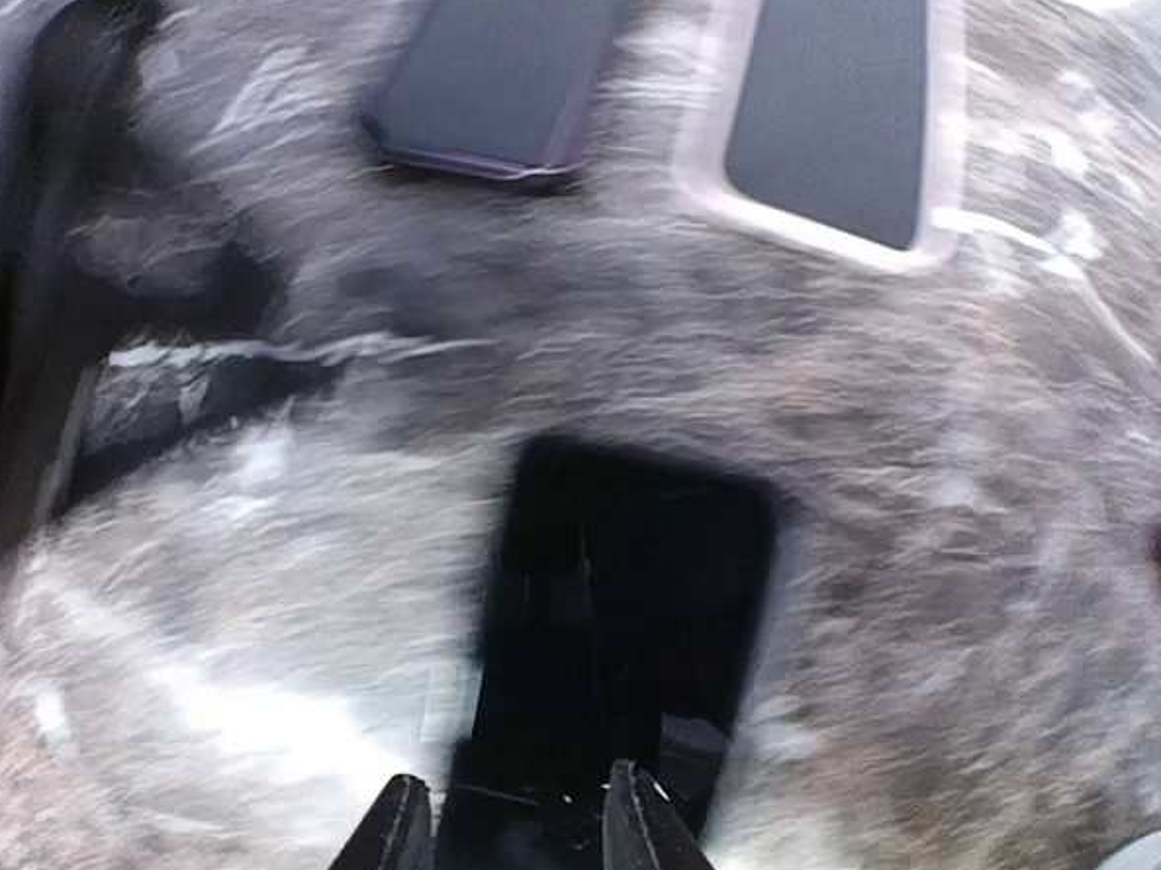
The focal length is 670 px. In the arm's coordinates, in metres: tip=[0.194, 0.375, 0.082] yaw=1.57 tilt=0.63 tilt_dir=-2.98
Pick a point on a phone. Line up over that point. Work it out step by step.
Phone: pixel (488, 96)
Spot straight below the gripper: (552, 716)
Offset right in the image ~ -0.015 m
Offset up in the image ~ 0.173 m
Image right, in the arm's axes = (cos(yaw), sin(yaw)) = (cos(1.57), sin(1.57)) = (0.001, 1.000)
Image up, in the arm's axes = (-sin(yaw), cos(yaw)) = (-1.000, 0.001)
Move = offset right * image right + offset up * image up = -0.015 * (0.001, 1.000) + 0.173 * (-1.000, 0.001) = (-0.173, -0.015) m
New position = tip + move = (0.194, 0.375) + (-0.173, -0.015) = (0.021, 0.360) m
Distance to move = sqrt((-0.173)**2 + (-0.015)**2) = 0.174 m
Lined up to begin with (within 0.02 m)? 0.174 >= 0.02, so no
